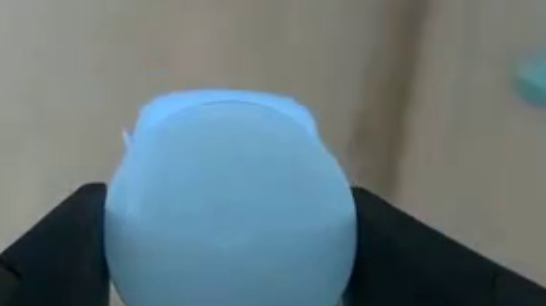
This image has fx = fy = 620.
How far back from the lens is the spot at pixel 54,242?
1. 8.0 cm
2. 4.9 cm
1. 8.0 cm
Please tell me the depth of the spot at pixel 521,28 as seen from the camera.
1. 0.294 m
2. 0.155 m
1. 0.294 m
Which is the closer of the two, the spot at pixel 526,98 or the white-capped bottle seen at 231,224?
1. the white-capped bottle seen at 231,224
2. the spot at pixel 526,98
1. the white-capped bottle seen at 231,224
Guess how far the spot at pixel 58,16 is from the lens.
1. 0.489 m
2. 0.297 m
2. 0.297 m
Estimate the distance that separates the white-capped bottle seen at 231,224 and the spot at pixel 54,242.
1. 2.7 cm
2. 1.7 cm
1. 2.7 cm
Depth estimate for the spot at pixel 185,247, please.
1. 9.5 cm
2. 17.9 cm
1. 9.5 cm
